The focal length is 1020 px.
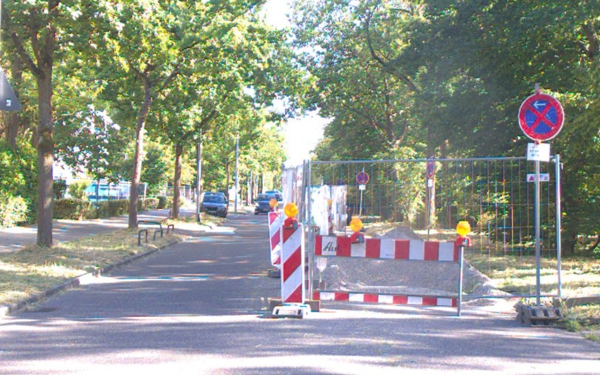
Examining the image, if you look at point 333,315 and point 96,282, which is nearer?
point 333,315

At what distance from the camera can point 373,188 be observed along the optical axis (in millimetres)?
61672

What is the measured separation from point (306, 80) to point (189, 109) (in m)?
6.31

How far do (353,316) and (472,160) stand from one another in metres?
15.4

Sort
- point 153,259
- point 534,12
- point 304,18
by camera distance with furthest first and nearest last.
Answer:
point 304,18, point 153,259, point 534,12

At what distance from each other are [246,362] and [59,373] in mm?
1709

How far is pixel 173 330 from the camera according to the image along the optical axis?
12068mm

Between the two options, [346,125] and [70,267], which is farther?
[346,125]

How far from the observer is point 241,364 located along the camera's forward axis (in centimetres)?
943

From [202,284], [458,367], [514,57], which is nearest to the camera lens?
[458,367]

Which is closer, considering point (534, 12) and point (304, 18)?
point (534, 12)

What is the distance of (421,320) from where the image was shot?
524 inches

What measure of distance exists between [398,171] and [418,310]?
3938 cm

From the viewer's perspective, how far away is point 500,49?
867 inches

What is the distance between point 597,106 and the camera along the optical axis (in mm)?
19103

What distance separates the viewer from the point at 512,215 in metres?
27.1

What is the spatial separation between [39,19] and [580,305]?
1418 centimetres

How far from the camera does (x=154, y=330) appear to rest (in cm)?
1216

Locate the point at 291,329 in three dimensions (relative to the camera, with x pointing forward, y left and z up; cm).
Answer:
(1196, 10, -158)

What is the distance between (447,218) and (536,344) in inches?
1435

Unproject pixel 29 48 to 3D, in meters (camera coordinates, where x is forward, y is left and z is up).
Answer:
(25.73, 6.82, 3.35)

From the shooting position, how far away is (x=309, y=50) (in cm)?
5305

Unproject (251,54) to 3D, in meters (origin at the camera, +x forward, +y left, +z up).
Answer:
(37.12, 1.78, 4.61)
